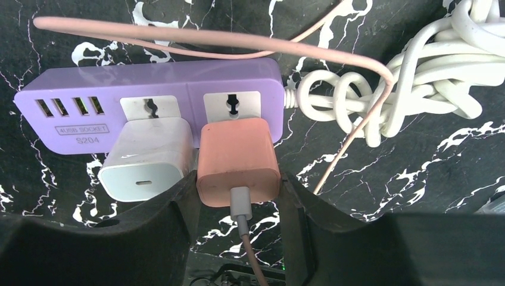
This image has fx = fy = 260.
Query: To get the purple power strip more centred, should the arm rotate the camera a bit right?
[a] yes
[b] no
Result: b
Query: After trading the spots of the purple power strip and the brownish-pink charger plug, which way would the brownish-pink charger plug have moved in the picture, right or left?
[a] left
[b] right
Result: a
